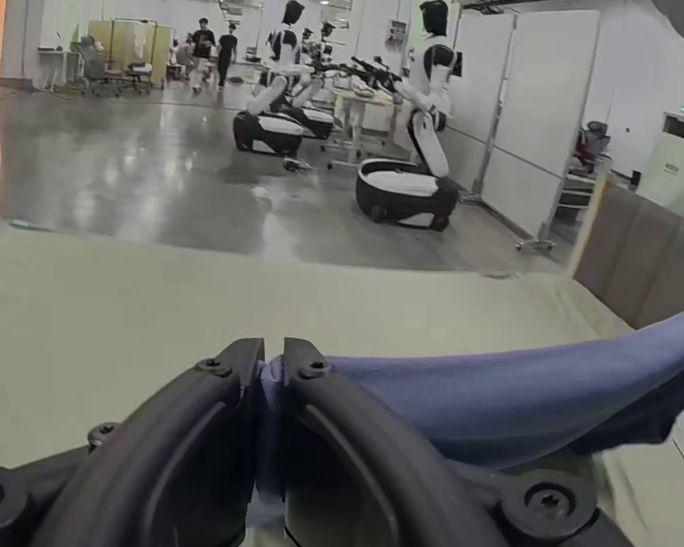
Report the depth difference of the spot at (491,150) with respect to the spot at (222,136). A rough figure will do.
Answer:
-0.74 m.
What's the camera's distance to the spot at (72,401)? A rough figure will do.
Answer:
0.46 m.
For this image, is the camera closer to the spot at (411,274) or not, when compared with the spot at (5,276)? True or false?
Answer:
False.
